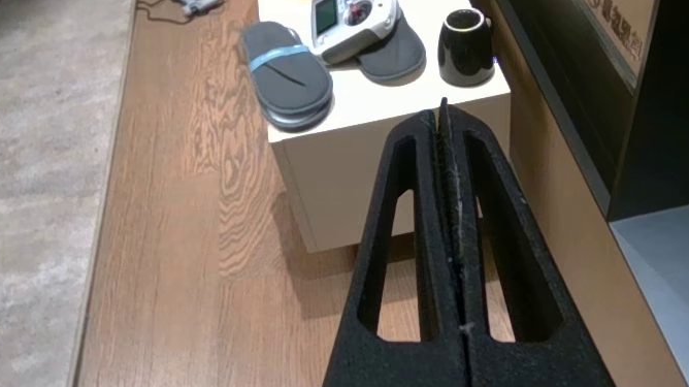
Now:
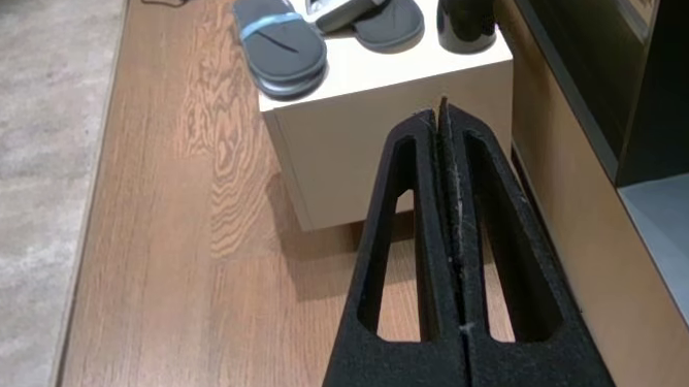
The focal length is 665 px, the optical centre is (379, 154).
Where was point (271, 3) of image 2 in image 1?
[278, 34]
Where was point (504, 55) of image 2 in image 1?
[503, 88]
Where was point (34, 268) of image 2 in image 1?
[47, 285]
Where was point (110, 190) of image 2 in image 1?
[120, 208]
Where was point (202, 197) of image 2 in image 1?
[209, 216]
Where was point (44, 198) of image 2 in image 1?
[56, 216]
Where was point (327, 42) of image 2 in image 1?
[333, 74]
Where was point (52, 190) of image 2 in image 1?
[62, 207]
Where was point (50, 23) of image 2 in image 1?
[58, 39]
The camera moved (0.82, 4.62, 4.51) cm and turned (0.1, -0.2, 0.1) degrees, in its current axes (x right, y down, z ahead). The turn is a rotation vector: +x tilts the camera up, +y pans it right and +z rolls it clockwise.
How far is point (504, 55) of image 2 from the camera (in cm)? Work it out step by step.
Match in image 1: (503, 88)
Lens distortion: small
Corrected for the turn = (503, 88) rotated by (-0.1, 0.2, -0.1) degrees = (505, 89)
Disparity in y = 89 − 55 = 34 px
Pixels from centre = 89 − 154 = -65 px
Depth = (focal length × move down − pixels from centre × move ahead) ÷ disparity = (665 × 4.62 − (-65) × 4.51) ÷ 34 = (3072.3 − (-293.15)) ÷ 34 = 3365.45 ÷ 34 = 99.0 cm
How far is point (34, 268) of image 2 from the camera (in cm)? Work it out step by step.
Match in image 1: (47, 285)
Lens distortion: small
Corrected for the turn = (47, 285) rotated by (-0.1, 0.2, -0.1) degrees = (50, 287)
Disparity in y = 287 − 268 = 19 px
Pixels from centre = 287 − 154 = 133 px
Depth = (focal length × move down − pixels from centre × move ahead) ÷ disparity = (665 × 4.62 − 133 × 4.51) ÷ 19 = (3072.3 − 599.83) ÷ 19 = 2472.47 ÷ 19 = 130.1 cm
